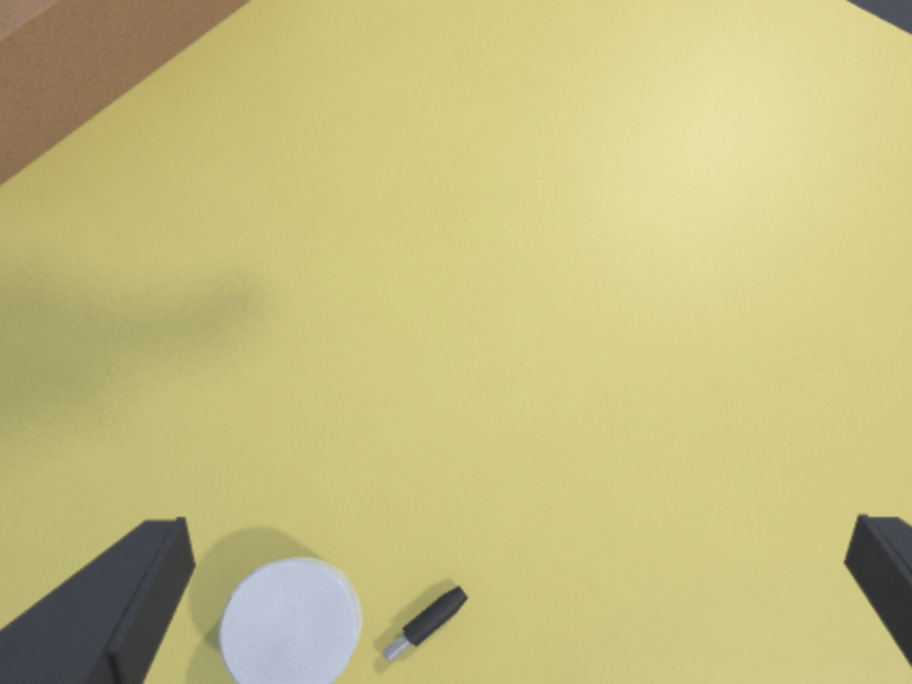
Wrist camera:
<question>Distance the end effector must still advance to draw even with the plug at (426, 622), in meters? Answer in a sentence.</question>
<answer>Along the gripper's pointing direction, the plug at (426, 622) lies ahead of the fingertips by 0.108 m.</answer>
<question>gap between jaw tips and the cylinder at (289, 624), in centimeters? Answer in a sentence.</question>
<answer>The cylinder at (289, 624) is located 17.0 cm from the end effector's fingertips.</answer>
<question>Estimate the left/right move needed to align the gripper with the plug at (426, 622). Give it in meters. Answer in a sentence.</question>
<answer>Centering the tool tip on the plug at (426, 622) calls for a sideways translation of 0.024 m left.</answer>
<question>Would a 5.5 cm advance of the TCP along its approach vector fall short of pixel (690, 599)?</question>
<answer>yes</answer>
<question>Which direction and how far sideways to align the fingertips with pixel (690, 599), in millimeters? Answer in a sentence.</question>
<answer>The side-to-side move that centers the gripper on pixel (690, 599) is 79 mm right.</answer>
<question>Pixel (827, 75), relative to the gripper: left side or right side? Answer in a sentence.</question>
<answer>With respect to the fingers, pixel (827, 75) is located on the right.</answer>
